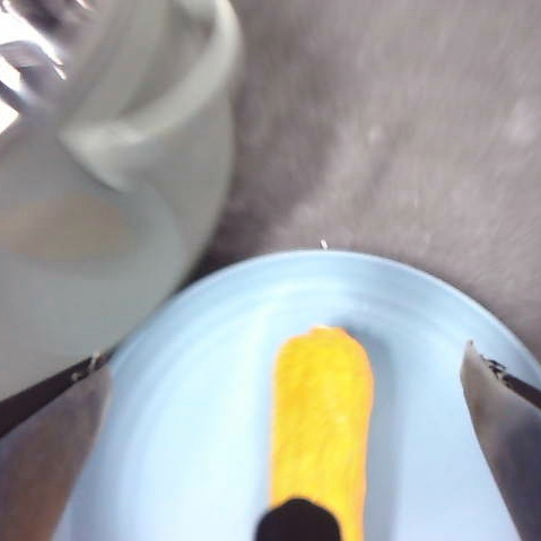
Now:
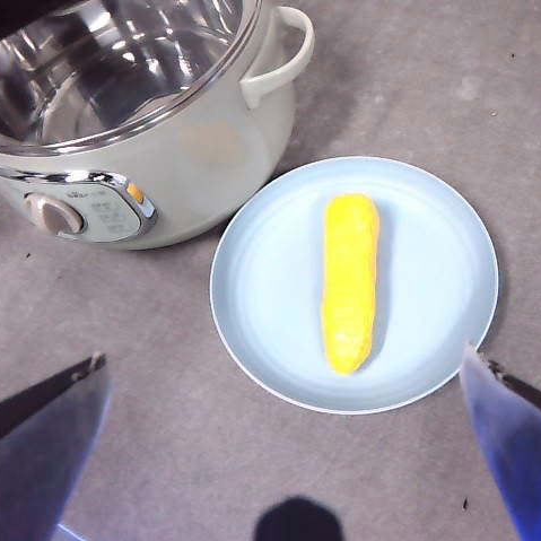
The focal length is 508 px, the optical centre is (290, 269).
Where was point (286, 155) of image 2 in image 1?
[222, 227]
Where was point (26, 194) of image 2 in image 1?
out of view
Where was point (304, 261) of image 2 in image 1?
[237, 441]
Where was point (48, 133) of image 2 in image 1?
out of view
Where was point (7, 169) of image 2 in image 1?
out of view
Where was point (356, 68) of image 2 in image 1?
[340, 78]
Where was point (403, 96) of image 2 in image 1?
[415, 130]
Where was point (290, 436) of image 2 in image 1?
out of view
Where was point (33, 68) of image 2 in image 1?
out of view
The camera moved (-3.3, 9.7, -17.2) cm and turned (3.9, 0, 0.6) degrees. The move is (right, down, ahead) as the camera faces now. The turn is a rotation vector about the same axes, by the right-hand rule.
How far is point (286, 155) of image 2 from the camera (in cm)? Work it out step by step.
Match in image 1: (222, 227)
Lens distortion: small
Without the rotation = (222, 227) rotated by (-3.9, 0, -0.6) degrees = (222, 262)
Shift in y = 262 - 155 = 107 px
Pixels from centre = 262 - 269 = -7 px
Depth = (focal length · move down - pixels from centre · move ahead) / shift = (508 · 9.7 - (-7) · (-17.2)) / 107 = (4927.6 - 120.4) / 107 = 4807.2 / 107 = 44.9 cm
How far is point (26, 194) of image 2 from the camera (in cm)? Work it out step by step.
Match in image 1: out of view, so can't triangulate
Depth by eye ≈ 33.9 cm
